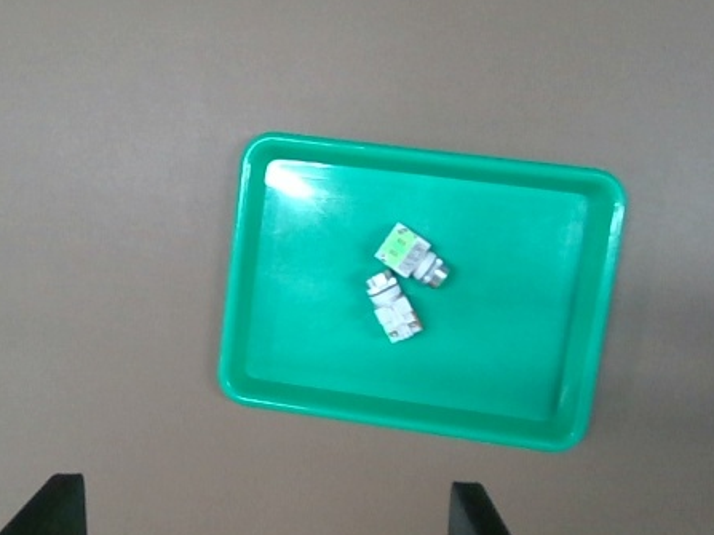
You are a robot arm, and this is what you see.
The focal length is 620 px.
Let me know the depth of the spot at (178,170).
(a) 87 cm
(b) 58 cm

(b)

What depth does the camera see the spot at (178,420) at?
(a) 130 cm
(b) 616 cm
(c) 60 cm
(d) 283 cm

(c)

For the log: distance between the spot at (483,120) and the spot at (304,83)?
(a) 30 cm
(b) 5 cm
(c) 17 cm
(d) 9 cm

(c)

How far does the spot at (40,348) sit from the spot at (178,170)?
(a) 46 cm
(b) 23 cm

(b)

